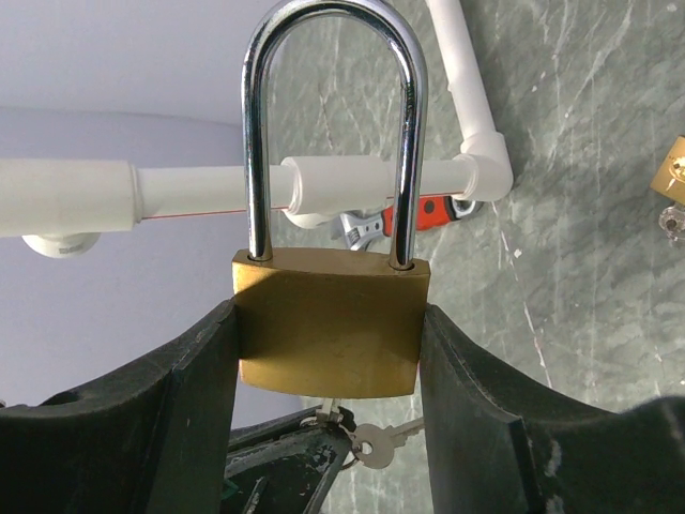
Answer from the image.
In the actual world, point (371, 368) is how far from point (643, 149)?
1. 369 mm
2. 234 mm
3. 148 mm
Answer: 2.
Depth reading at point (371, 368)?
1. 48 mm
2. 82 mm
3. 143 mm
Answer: 3.
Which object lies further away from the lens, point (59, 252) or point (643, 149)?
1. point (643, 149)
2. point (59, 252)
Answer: 1.
